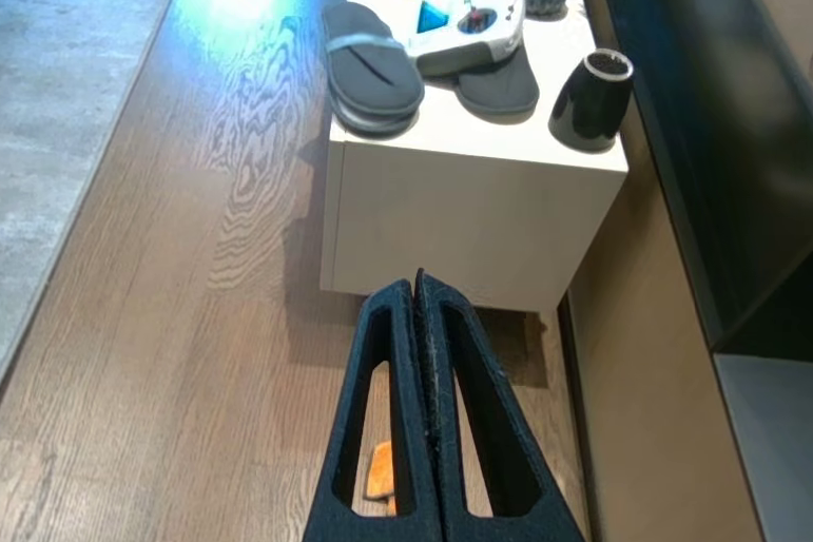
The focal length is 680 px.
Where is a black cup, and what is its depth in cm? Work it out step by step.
Location: (591, 101)
Opposite edges: (563, 87), (626, 112)
Size in pixels = sqrt((626 - 563)^2 + (112 - 87)^2) = 68 px
Actual size: about 8.5 cm
Distance = focal length * actual size / size in pixels = 680 * 8.5 / 68 = 85.0 cm
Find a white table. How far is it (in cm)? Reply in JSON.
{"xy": [475, 215], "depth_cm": 93.8}
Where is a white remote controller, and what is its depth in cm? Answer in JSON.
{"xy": [464, 21], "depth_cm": 91.6}
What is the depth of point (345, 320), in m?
1.20
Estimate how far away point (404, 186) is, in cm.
90.2
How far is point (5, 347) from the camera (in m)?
1.08
